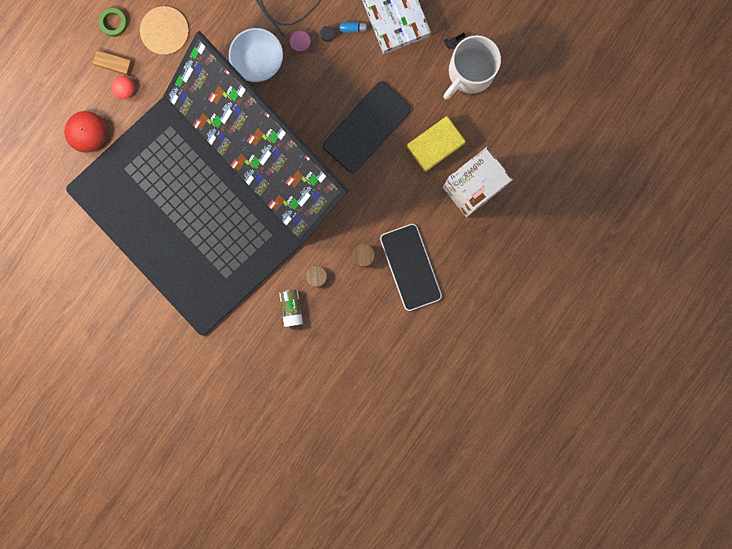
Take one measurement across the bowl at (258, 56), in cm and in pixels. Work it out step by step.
Physical size ≈ 9.2 cm
Endpoints: (237, 35), (275, 72)
Size in the image = √((275 − 237)² + (72 − 35)²) = 53 px
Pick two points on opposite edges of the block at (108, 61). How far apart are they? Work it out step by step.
Physical size ≈ 6.5 cm
Endpoints: (94, 57), (130, 68)
Size in the image = √((130 − 94)² + (68 − 57)²) = 38 px
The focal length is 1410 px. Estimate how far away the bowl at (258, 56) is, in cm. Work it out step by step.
Depth = focal length × physical size / size in the image = 1410 × 9.2 / 53 = 244.8 cm
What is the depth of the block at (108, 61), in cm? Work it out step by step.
Depth = focal length × physical size / size in the image = 1410 × 6.5 / 38 = 241.2 cm
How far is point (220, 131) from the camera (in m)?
2.424
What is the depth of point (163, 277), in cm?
247.3
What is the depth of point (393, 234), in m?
2.478
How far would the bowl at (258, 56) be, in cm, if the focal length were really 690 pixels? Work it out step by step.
Depth = focal length × physical size / size in the image = 690 × 9.2 / 53 = 119.8 cm
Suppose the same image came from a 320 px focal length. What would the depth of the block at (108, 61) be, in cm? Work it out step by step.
Depth = focal length × physical size / size in the image = 320 × 6.5 / 38 = 54.7 cm
